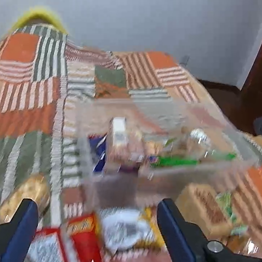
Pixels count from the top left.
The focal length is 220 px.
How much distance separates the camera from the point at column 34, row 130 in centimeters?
I'd say 35 cm.

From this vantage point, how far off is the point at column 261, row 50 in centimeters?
Close to 193 cm.

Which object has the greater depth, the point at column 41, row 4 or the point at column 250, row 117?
The point at column 250, row 117, by depth.

